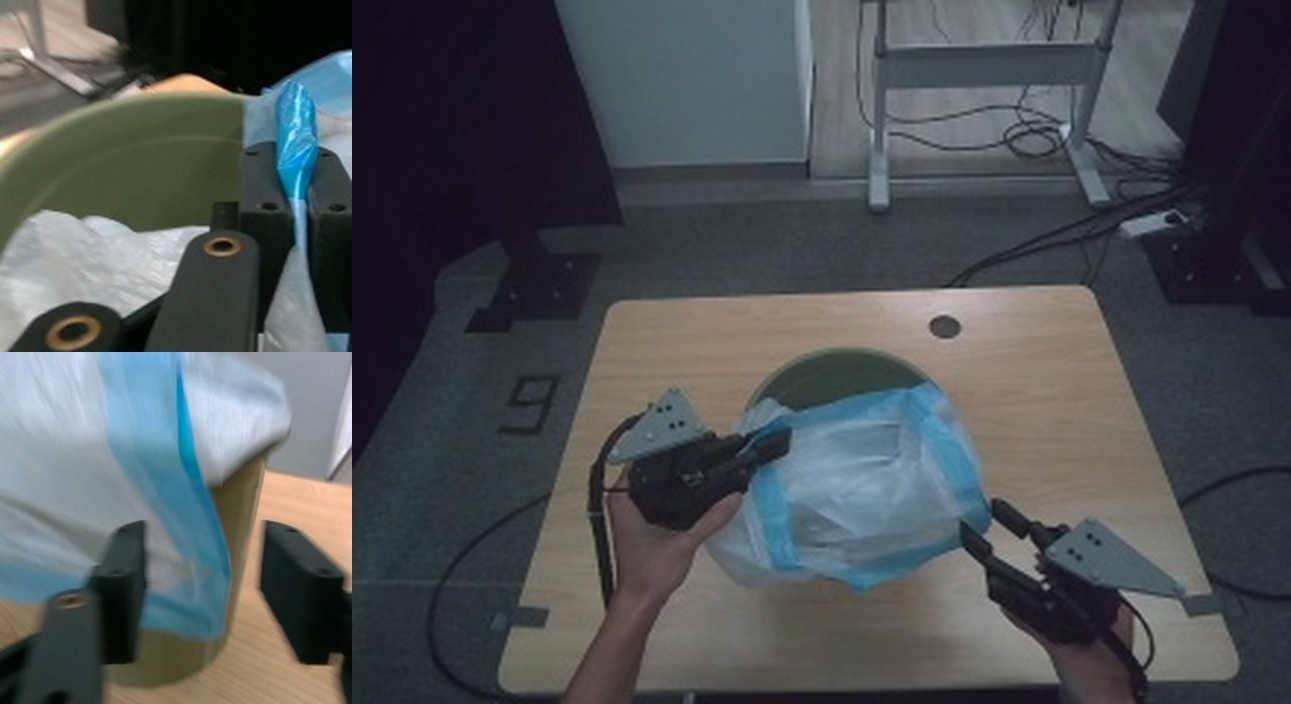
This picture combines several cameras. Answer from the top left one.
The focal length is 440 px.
> Estimate the true distance between the blue strip seen at (x=296, y=137) and the surface at (x=229, y=259).
roughly 2 inches
> Estimate the true distance between the surface at (x=210, y=310) and the surface at (x=226, y=177).
roughly 10 inches
> Estimate the true distance between the surface at (x=235, y=304) and the surface at (x=290, y=304).
roughly 1 inch
> Estimate the camera's range to the blue strip seen at (x=296, y=137).
The depth is 4 inches.
> How much distance separates the camera from the surface at (x=290, y=304)?
I'd estimate 3 inches.
> Which is farther from the spot the photo was taken from, the surface at (x=235, y=304) or the surface at (x=343, y=334)?
Looks like the surface at (x=343, y=334).
> Please verify whether the lens is less than 1 inch from the surface at (x=210, y=310). Yes or no?
no
> how much deeper in the frame is the surface at (x=226, y=177) than the surface at (x=287, y=190)
8 inches more distance.
